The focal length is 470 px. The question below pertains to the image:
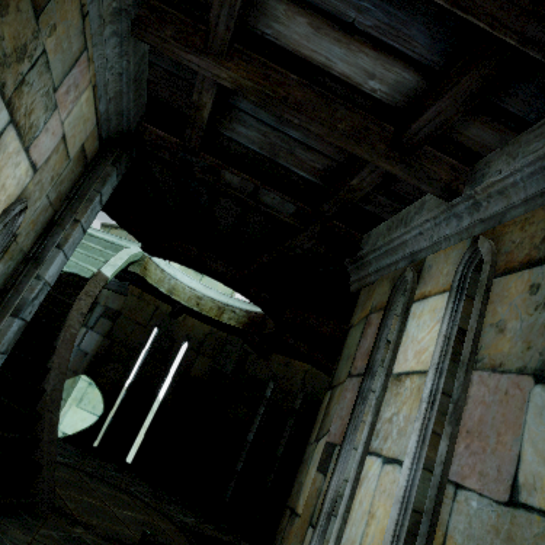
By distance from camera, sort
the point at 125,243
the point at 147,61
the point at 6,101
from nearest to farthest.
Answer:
1. the point at 6,101
2. the point at 147,61
3. the point at 125,243

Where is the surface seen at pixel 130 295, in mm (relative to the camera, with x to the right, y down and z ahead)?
(-4002, 582, 12856)

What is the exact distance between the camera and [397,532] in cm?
295

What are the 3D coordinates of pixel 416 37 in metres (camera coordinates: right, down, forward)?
(0.91, -1.51, 2.89)

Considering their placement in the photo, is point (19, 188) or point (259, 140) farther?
point (259, 140)

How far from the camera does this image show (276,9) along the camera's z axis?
306 cm

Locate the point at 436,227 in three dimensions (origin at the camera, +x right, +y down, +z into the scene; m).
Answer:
(1.40, -0.42, 4.09)

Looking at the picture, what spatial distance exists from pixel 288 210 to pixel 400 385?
229cm

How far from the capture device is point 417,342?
372 cm

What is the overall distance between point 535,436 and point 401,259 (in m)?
2.42

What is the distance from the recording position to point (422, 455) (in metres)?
3.08

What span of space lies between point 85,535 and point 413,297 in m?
5.18

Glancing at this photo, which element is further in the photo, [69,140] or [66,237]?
[66,237]

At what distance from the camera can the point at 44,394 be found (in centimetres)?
689

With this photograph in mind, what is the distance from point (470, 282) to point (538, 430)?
1287 mm

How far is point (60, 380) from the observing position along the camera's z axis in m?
7.15

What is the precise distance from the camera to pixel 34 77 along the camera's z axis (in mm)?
2726

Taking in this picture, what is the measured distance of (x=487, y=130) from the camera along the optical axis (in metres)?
3.38

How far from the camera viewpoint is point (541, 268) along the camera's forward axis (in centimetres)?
282

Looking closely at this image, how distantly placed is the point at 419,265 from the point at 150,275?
23.3 feet

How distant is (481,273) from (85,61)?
3.24 metres

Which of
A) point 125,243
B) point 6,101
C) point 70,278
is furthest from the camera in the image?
point 125,243

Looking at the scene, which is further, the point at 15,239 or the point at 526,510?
the point at 15,239
